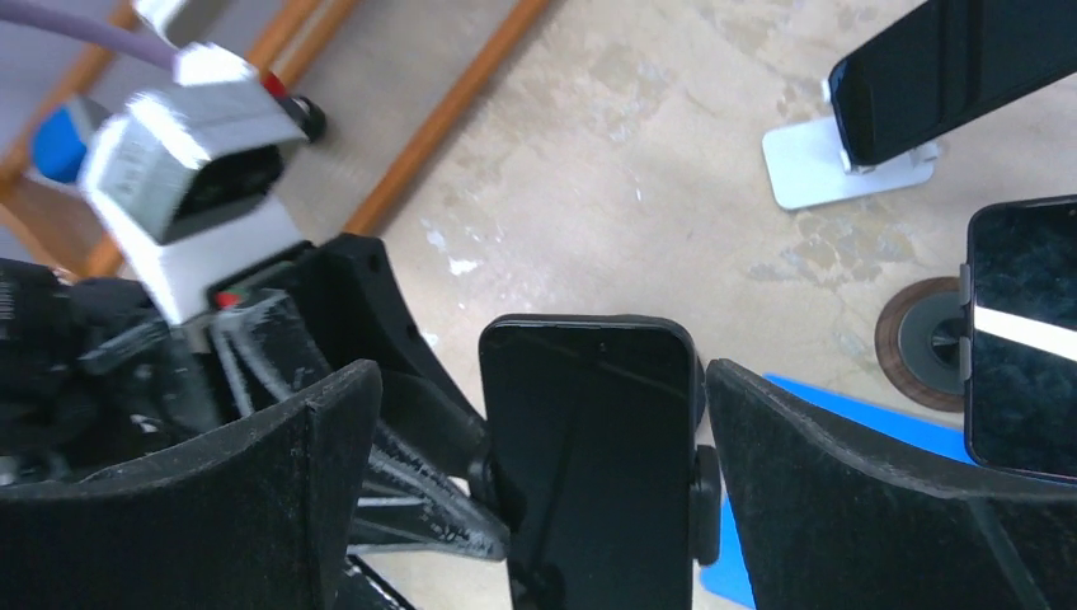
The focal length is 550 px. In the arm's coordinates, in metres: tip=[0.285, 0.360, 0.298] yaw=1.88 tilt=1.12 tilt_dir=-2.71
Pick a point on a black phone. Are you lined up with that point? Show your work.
Black phone: pixel (1023, 234)
Going straight down, the gripper lands at: (563, 379)
Offset right in the image: about 0.222 m
Offset up in the image: about 0.088 m
Image right, in the arm's axes = (cos(yaw), sin(yaw)) = (cos(1.88), sin(1.88)) = (-0.304, 0.953)
Image up, in the arm's axes = (-sin(yaw), cos(yaw)) = (-0.953, -0.304)
Move = offset right * image right + offset up * image up = 0.222 * (-0.304, 0.953) + 0.088 * (-0.953, -0.304) = (-0.151, 0.185) m
Goal = tip + move = (0.285, 0.360) + (-0.151, 0.185) = (0.134, 0.545) m
Distance to move = sqrt((-0.151)^2 + 0.185^2) = 0.239 m
Lined up (within 0.02 m)? 0.239 >= 0.02, so no
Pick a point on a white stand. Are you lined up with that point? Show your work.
White stand: pixel (817, 178)
Going straight down, the gripper lands at: (563, 379)
Offset right in the image: about 0.141 m
Offset up in the image: about 0.169 m
Image right, in the arm's axes = (cos(yaw), sin(yaw)) = (cos(1.88), sin(1.88)) = (-0.304, 0.953)
Image up, in the arm's axes = (-sin(yaw), cos(yaw)) = (-0.953, -0.304)
Move = offset right * image right + offset up * image up = 0.141 * (-0.304, 0.953) + 0.169 * (-0.953, -0.304) = (-0.204, 0.083) m
Goal = tip + move = (0.285, 0.360) + (-0.204, 0.083) = (0.081, 0.443) m
Distance to move = sqrt((-0.204)^2 + 0.083^2) = 0.220 m
Lined up (within 0.02 m)? 0.220 >= 0.02, so no
